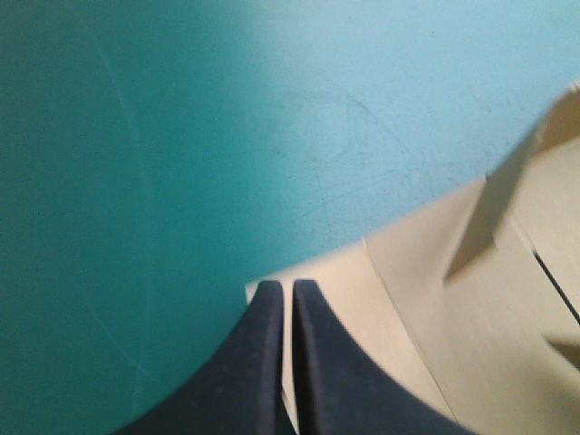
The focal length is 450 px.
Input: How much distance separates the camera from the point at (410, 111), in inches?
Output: 14.9 in
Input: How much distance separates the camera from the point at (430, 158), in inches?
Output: 14.2 in
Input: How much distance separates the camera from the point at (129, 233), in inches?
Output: 13.9 in
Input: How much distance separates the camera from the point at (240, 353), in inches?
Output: 3.2 in
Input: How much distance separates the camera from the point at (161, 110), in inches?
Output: 15.5 in
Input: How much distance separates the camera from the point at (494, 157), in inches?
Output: 14.1 in
